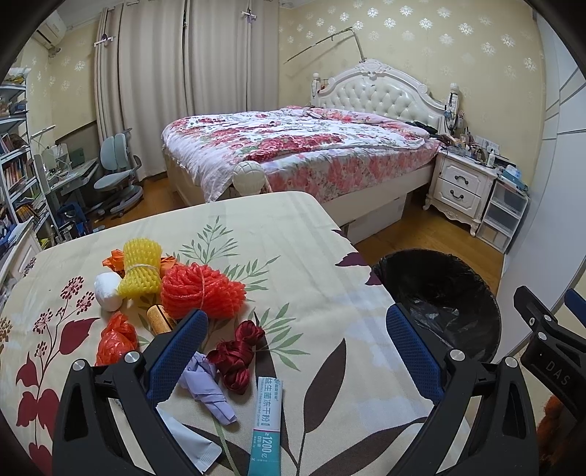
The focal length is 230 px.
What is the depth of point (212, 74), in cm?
207.8
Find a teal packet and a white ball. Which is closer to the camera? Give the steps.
Teal packet: at (265, 397), depth ~ 14.0 cm
White ball: at (249, 177), depth ~ 56.9 cm
Compare the depths: 14.0 < 56.9
Closer: teal packet
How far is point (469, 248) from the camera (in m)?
1.29
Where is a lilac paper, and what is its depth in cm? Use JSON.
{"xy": [198, 375], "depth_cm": 13.7}
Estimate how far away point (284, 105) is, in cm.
292.4
